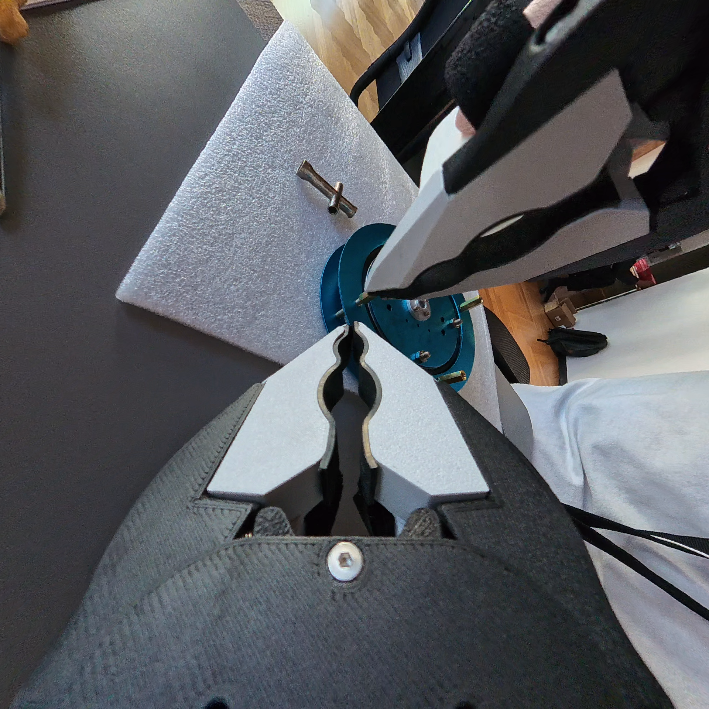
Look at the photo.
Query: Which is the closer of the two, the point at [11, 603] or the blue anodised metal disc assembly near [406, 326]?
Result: The point at [11, 603].
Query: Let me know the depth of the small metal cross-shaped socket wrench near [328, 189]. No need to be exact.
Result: 20 cm.
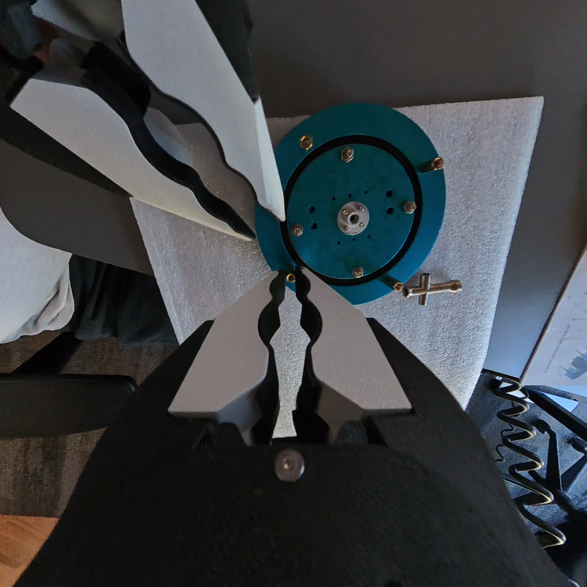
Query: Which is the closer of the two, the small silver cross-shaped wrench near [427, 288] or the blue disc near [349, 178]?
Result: The blue disc.
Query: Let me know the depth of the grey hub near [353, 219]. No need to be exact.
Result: 16 cm.
